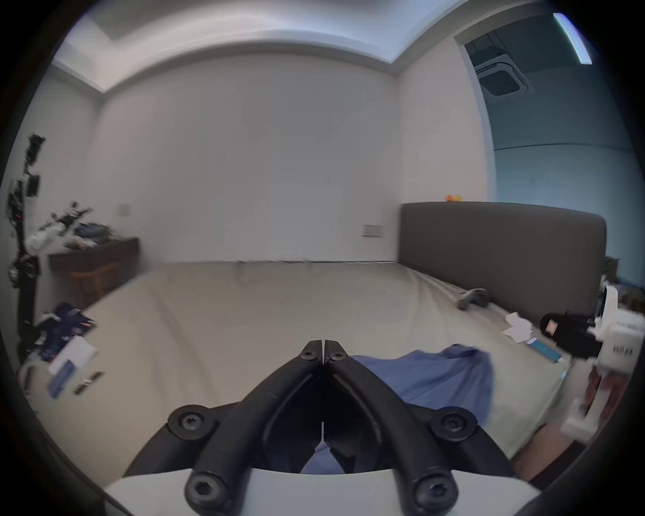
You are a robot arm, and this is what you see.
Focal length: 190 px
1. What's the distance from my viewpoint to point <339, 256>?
Relative to the camera, point <339, 256> sits at a depth of 60.2 in.
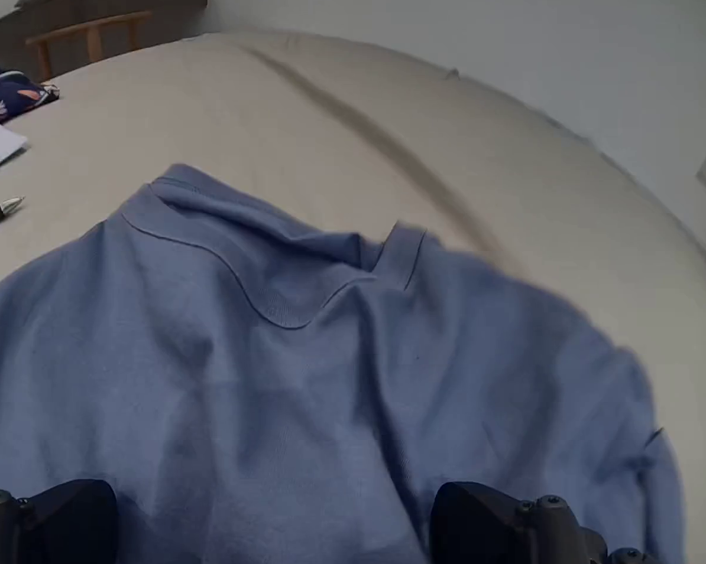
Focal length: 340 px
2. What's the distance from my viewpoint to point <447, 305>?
Relative to the camera, point <447, 305> sits at a depth of 7.0 in.
